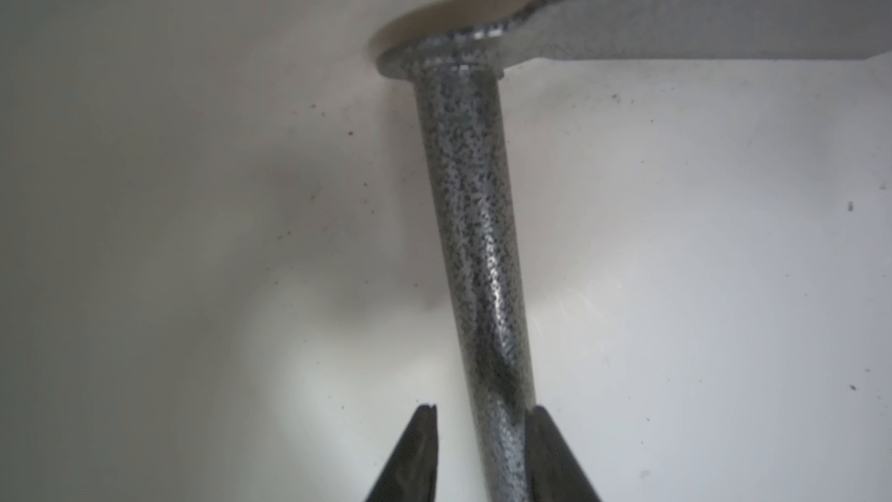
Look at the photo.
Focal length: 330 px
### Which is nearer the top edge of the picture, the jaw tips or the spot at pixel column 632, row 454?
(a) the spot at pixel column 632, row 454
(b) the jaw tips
(b) the jaw tips

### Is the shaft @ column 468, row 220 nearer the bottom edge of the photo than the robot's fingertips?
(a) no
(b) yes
(a) no

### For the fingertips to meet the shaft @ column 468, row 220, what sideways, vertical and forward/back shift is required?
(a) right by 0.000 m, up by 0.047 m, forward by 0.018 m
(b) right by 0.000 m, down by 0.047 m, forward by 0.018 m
(a) right by 0.000 m, up by 0.047 m, forward by 0.018 m

